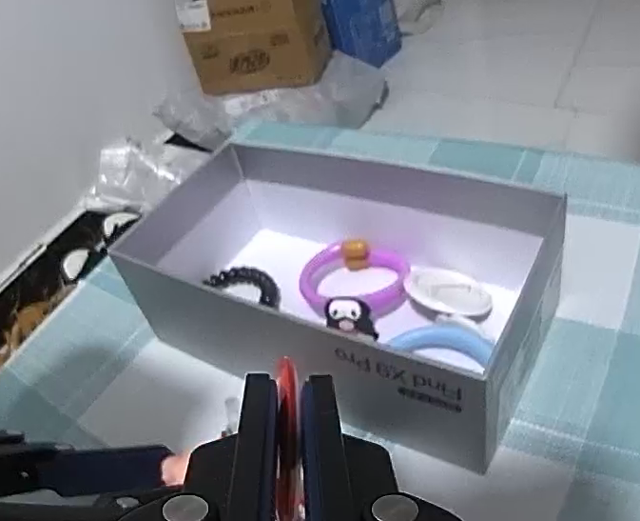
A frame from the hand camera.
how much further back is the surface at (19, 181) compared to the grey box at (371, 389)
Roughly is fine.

Approximately 78cm.

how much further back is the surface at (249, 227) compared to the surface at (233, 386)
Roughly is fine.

Approximately 7cm.

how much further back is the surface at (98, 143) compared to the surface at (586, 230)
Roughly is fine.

Approximately 82cm.

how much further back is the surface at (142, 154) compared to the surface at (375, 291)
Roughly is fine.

Approximately 79cm.

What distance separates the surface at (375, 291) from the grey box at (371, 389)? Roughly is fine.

Approximately 9cm.

